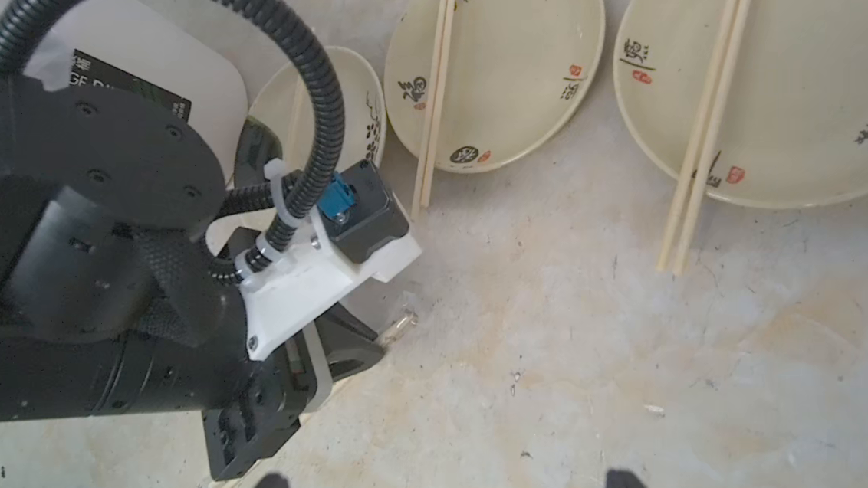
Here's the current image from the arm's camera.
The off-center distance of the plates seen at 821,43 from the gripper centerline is 0.171 m to the right.
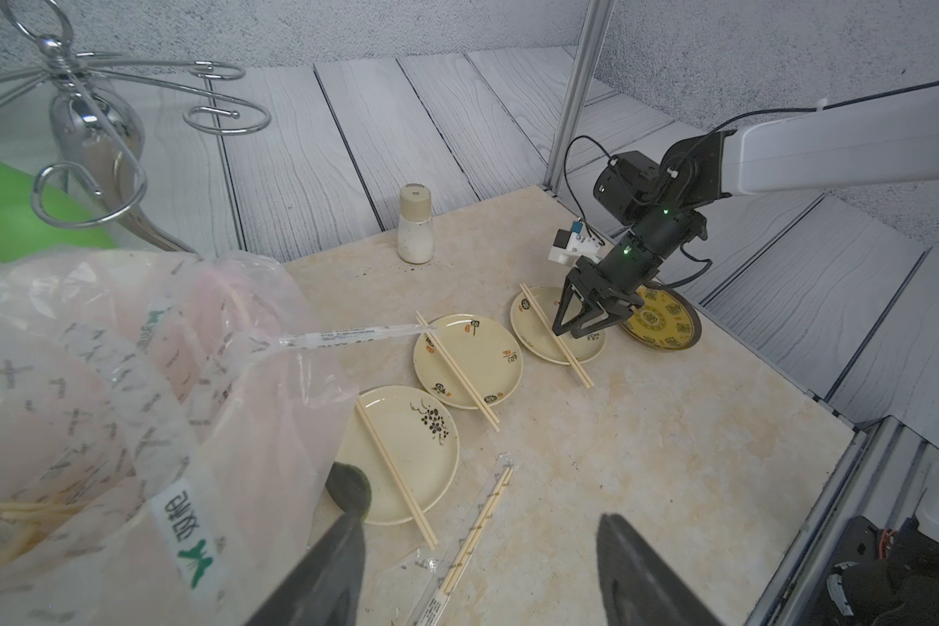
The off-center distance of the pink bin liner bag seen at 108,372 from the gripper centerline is 0.179 m to the left.
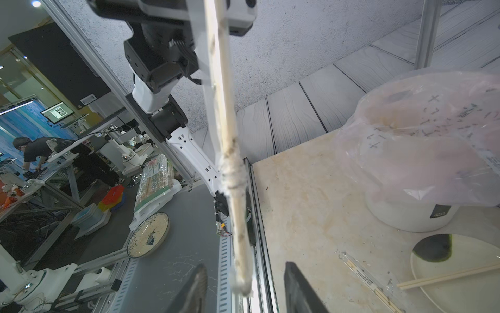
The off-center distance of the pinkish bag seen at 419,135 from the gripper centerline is 0.233 m to the right.
